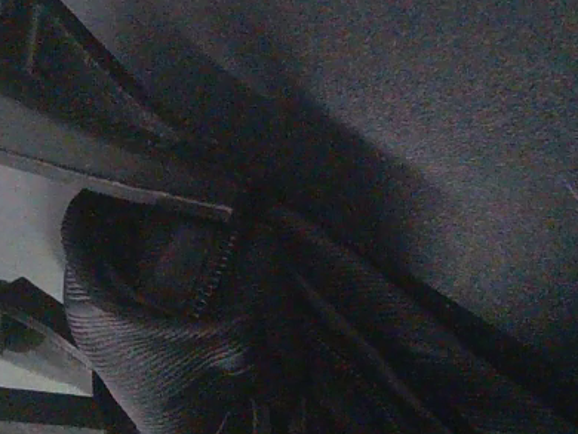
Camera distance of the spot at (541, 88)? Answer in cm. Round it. It's 7 cm away.
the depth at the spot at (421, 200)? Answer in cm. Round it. Maybe 9 cm.
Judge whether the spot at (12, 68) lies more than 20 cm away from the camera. No
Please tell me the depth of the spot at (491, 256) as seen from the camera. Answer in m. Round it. Looks like 0.08 m.
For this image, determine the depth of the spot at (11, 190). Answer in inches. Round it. Roughly 7 in from the viewpoint.
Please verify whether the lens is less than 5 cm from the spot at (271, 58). No
